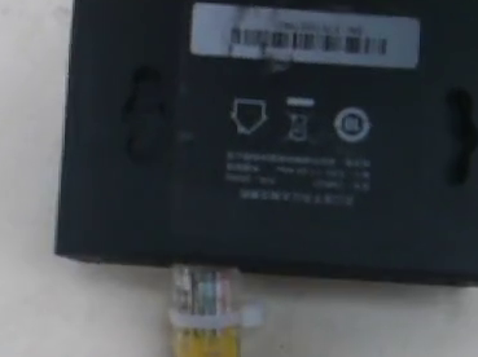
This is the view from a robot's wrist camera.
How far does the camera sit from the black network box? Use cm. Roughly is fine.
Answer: 11 cm from the camera.
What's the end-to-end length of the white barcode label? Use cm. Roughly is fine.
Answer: 4 cm end to end.
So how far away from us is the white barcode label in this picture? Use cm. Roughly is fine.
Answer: Close to 11 cm.
